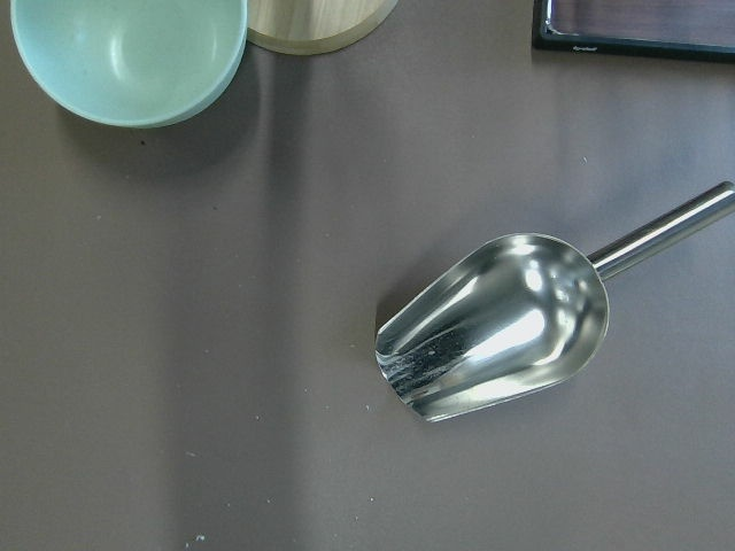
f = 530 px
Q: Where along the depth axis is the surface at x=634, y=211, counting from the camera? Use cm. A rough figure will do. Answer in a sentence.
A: The surface at x=634, y=211 has a depth from the camera of 36 cm.
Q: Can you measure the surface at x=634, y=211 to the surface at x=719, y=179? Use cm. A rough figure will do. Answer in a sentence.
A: A straight line from the surface at x=634, y=211 to the surface at x=719, y=179 would be 6 cm long.
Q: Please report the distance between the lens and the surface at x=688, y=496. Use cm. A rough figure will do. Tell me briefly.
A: The surface at x=688, y=496 sits 37 cm from the camera.
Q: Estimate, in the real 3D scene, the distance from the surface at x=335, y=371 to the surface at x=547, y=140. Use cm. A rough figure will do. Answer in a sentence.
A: A string stretched from the surface at x=335, y=371 to the surface at x=547, y=140 would measure 21 cm.
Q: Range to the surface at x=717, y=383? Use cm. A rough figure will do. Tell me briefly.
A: The surface at x=717, y=383 sits 37 cm from the camera.
